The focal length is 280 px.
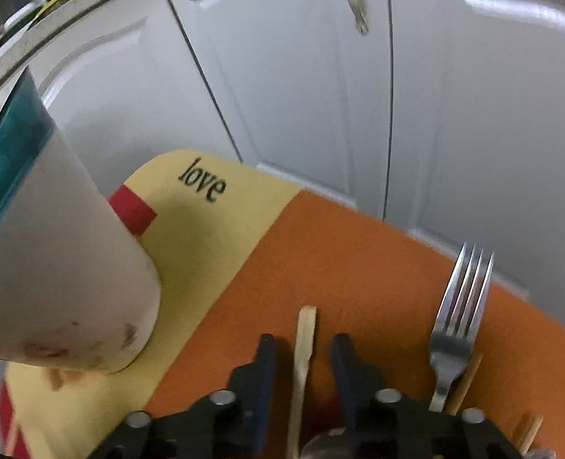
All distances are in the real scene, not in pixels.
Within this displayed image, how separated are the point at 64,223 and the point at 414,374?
6.08 inches

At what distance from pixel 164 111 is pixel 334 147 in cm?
39.3

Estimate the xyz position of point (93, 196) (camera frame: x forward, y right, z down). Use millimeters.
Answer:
(104, -83, -18)

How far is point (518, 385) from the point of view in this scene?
0.079 metres

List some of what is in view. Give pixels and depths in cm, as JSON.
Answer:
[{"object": "fork", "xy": [461, 318], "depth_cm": 10.4}, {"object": "pale chopstick", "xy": [301, 387], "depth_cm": 10.4}]

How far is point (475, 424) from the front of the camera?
50mm

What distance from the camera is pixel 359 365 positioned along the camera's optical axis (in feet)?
0.286

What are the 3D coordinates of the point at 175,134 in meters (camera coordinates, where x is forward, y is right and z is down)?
(0.631, -0.260, -0.240)

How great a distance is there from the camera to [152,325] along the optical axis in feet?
0.458

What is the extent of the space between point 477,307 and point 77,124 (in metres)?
0.637

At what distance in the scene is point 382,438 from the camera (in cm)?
5.5

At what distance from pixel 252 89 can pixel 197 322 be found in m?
0.554

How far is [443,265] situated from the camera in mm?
123

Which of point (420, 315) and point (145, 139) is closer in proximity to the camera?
point (420, 315)

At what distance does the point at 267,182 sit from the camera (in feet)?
0.580

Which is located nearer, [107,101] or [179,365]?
[179,365]

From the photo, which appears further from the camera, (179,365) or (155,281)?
(155,281)

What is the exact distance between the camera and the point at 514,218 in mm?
346
